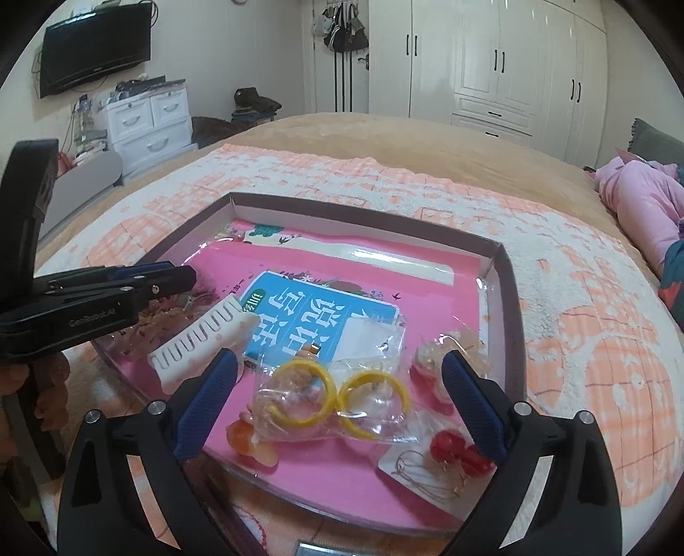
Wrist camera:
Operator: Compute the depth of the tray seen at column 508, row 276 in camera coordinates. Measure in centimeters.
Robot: Roughly 17.9 cm from the viewpoint.
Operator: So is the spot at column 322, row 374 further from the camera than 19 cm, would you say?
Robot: no
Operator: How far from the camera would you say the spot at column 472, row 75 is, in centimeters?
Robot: I'd estimate 153.0 cm.
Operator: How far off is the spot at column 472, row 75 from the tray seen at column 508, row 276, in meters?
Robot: Estimated: 2.464 m.
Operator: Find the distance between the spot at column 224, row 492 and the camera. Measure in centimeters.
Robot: I'd say 9.8 cm.
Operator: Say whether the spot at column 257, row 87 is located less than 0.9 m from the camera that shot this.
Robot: no
